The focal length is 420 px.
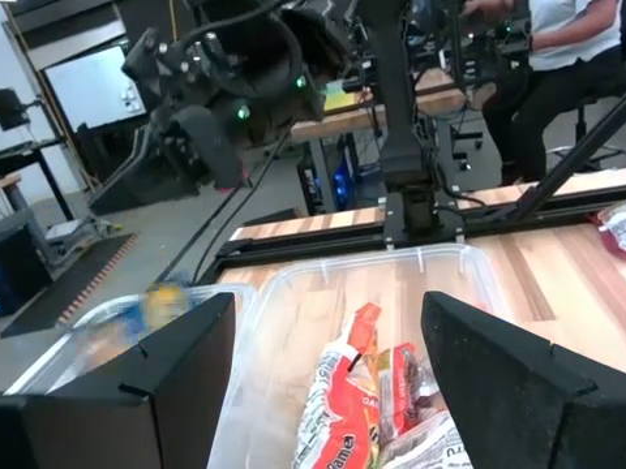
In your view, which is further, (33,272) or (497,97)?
(33,272)

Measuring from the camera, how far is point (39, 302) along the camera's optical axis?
299.1 cm

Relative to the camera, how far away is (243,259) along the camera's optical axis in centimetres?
80.4

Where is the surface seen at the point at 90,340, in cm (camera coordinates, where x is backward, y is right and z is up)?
(-42.1, -23.1, -11.0)

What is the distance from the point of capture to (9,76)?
435.4 centimetres

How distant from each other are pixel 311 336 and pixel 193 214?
148.34 inches

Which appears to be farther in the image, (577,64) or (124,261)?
(124,261)

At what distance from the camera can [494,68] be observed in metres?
2.03

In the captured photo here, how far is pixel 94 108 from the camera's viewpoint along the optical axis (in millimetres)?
4946

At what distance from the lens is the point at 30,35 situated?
15.699ft

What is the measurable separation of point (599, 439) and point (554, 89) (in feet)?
7.68

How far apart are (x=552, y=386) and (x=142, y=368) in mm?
62

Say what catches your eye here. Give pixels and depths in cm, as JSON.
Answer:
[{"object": "person", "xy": [571, 39], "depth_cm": 176.8}]

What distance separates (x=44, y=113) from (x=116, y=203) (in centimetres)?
487.4

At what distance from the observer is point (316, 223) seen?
90.7 cm

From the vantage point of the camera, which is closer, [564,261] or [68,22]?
[564,261]

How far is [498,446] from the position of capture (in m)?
0.08

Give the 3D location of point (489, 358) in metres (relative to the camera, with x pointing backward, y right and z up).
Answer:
(-0.077, 0.032, -0.022)
